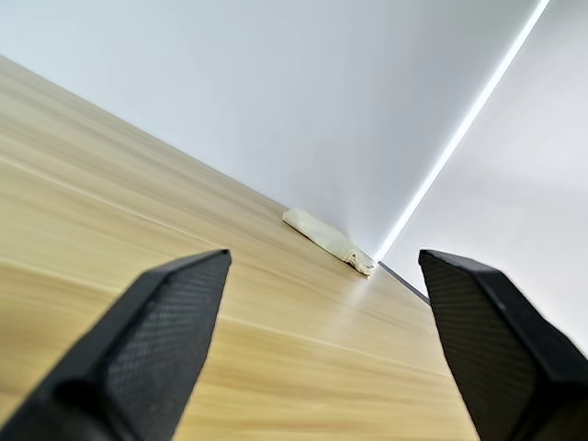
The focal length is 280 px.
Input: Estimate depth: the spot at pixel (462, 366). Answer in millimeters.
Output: 74
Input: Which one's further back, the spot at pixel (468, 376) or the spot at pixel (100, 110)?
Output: spot at pixel (100, 110)
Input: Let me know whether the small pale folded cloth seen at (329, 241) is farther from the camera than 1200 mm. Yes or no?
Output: no
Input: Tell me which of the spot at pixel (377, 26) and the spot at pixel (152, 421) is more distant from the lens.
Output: spot at pixel (377, 26)
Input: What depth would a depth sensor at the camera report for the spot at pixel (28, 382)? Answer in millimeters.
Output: 107
